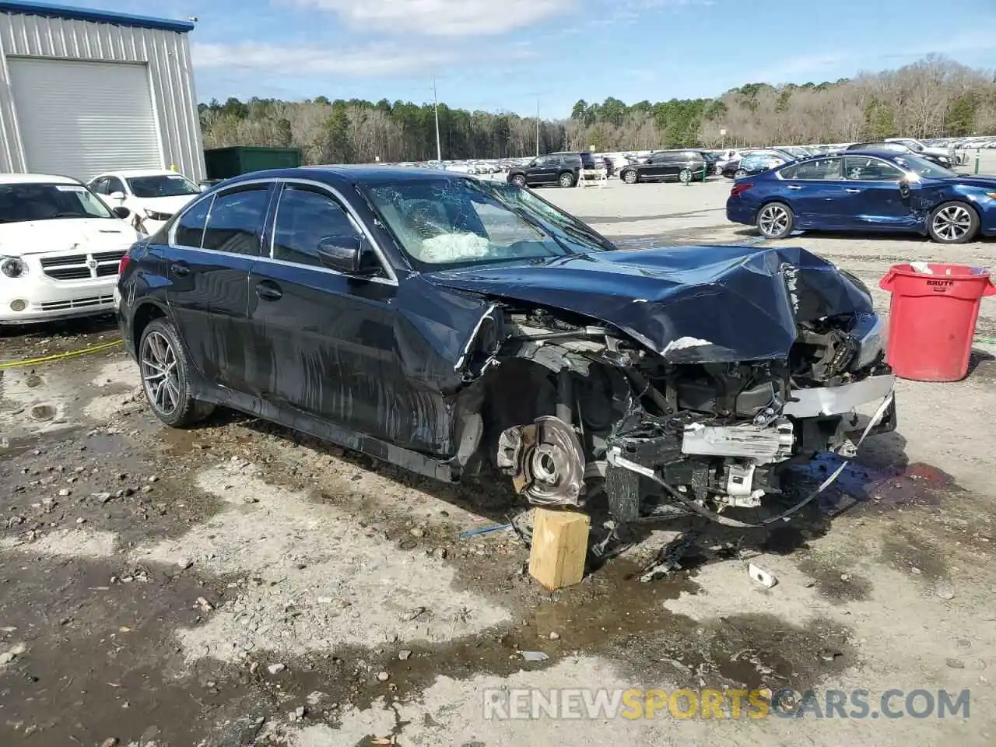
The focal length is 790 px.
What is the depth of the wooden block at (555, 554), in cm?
356.6
